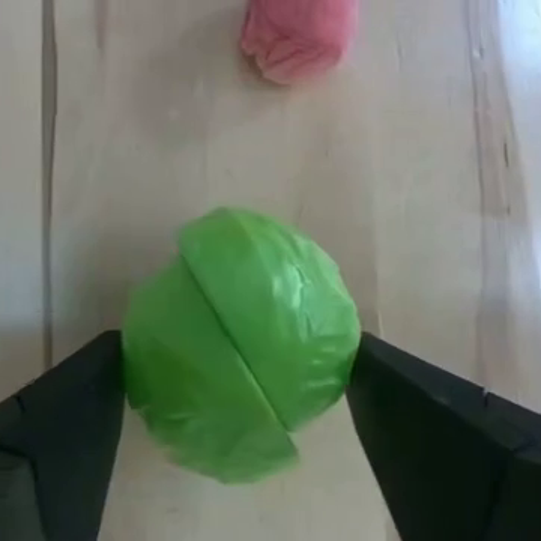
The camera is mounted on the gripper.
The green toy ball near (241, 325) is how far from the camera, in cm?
9 centimetres.
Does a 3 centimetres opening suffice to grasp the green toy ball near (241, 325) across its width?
Nope
